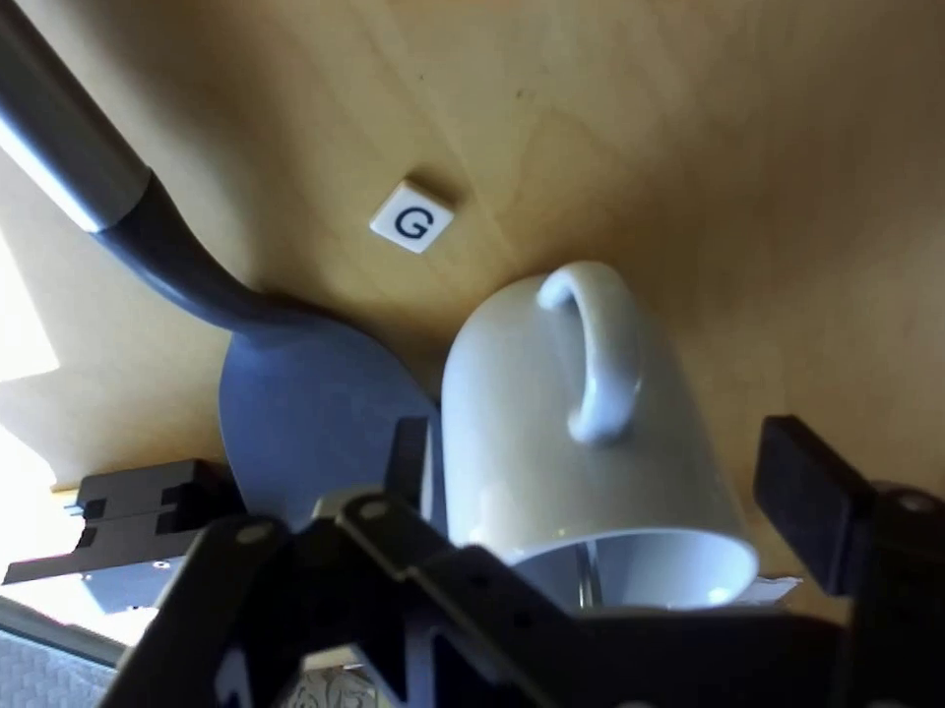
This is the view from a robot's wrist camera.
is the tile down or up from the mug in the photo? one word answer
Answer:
Up.
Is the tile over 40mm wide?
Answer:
No.
